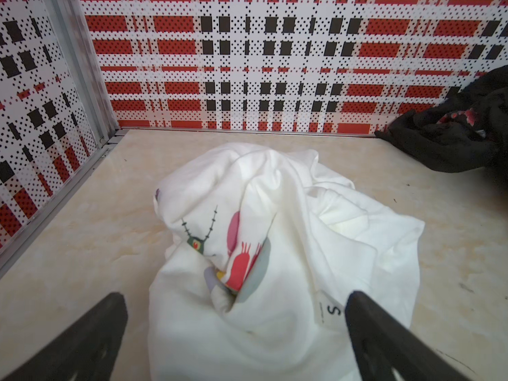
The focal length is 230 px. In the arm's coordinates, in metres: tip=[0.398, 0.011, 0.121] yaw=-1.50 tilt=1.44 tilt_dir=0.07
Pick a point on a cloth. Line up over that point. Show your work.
Cloth: at (283, 241)
Going straight down, the gripper lands at: (233, 357)
Offset right in the image ≈ 0.035 m
Offset up in the image ≈ 0.052 m
Image right, in the arm's axes = (cos(yaw), sin(yaw)) = (cos(-1.50), sin(-1.50)) = (0.071, -0.997)
Image up, in the arm's axes = (-sin(yaw), cos(yaw)) = (0.997, 0.071)
Move = offset right × image right + offset up × image up = 0.035 × (0.071, -0.997) + 0.052 × (0.997, 0.071) = (0.054, -0.031) m
New position = tip + move = (0.398, 0.011) + (0.054, -0.031) = (0.452, -0.020) m
Length of the move = √(0.054² + (-0.031)²) = 0.062 m
Lined up to begin with (within 0.02 m)? 0.062 ≥ 0.02, so no
